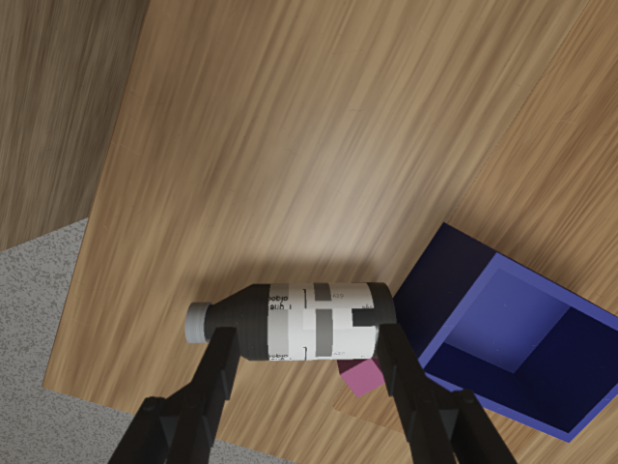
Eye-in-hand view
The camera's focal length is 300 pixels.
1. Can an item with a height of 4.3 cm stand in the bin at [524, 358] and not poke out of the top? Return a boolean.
true
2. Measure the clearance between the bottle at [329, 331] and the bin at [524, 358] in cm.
0.5
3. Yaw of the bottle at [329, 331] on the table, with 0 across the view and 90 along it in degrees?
1
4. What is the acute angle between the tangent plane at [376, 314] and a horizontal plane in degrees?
40
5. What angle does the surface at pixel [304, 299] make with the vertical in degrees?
25
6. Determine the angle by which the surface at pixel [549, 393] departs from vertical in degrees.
0
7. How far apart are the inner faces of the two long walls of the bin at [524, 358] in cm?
8.5
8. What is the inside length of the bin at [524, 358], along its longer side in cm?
13.6
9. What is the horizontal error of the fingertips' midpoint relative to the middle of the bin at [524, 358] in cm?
16.7
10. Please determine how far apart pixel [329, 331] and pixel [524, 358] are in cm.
20.8
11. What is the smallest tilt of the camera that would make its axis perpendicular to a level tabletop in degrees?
18
